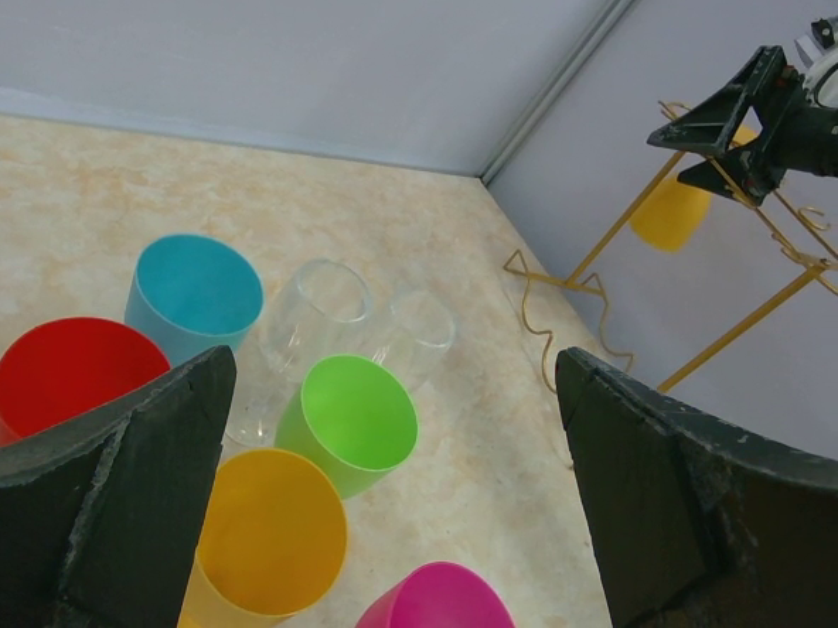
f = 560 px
Prompt: If a tool sweeps the pink cup seen at (443, 596) rightward in the camera image, does the pink cup seen at (443, 596) get closer to the red cup seen at (71, 365)? Format: JSON
Response: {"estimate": "no"}

Prompt: To keep a tool well away from the blue cup seen at (194, 301), on which side of the green cup seen at (348, 419) should it wait, left or right in the image? Format: JSON
Response: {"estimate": "right"}

Prompt: Which direction, right or left as seen in the image, should the red cup seen at (71, 365) be nudged to get it closer to the pink cup seen at (443, 596)? Format: JSON
Response: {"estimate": "right"}

Prompt: Tapping the green cup seen at (348, 419) on its left side as the camera sees it: will that move the green cup seen at (348, 419) away from the blue cup seen at (194, 301)? Format: JSON
Response: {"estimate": "yes"}

